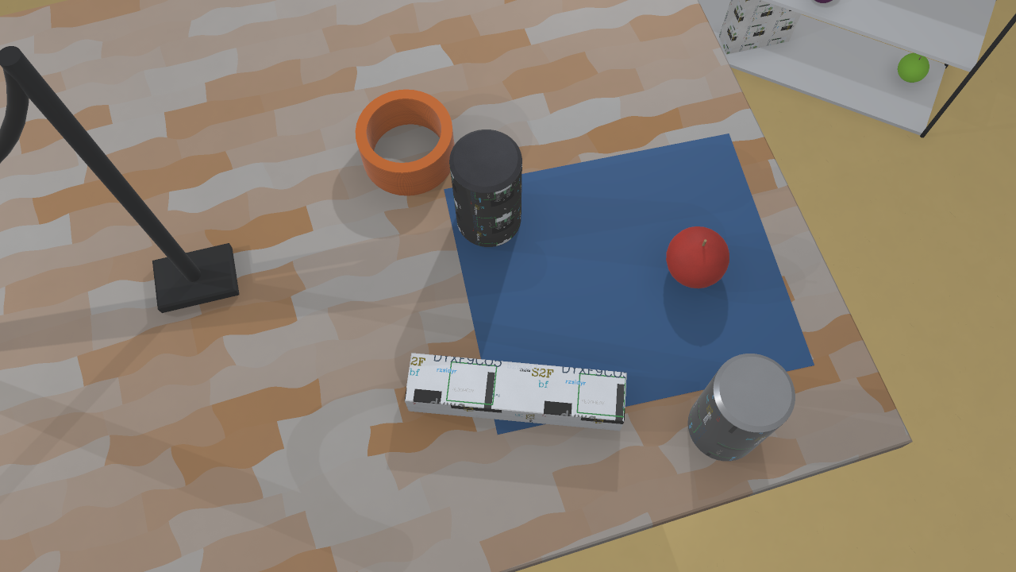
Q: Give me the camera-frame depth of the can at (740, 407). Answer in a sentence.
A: That's 70.8 centimeters.
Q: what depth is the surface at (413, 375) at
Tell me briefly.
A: Somewhere near 80.7 centimeters.
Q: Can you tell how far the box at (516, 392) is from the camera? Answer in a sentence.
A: I'd estimate 80.0 centimeters.
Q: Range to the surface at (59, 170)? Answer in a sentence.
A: The surface at (59, 170) sits about 93.5 centimeters away.
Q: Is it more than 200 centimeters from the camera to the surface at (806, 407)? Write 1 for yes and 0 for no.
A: 0
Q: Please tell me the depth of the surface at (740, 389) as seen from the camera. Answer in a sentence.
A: The camera is 71.4 centimeters from the surface at (740, 389).
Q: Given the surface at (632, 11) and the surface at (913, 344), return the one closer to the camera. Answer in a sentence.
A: The surface at (632, 11) sits closer.
